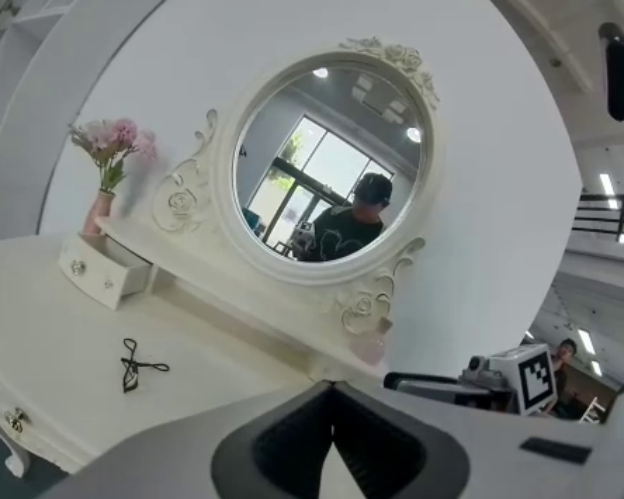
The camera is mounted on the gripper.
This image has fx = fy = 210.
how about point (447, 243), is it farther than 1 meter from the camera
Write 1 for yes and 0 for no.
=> 0
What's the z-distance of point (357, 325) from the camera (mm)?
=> Estimated at 504 millimeters.
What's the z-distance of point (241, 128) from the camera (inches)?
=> 18.6 inches.
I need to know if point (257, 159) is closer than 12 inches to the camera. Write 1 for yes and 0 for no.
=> 0
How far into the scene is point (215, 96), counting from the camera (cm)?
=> Roughly 47.4 centimeters from the viewpoint.
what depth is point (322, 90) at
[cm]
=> Around 51.2 centimeters.
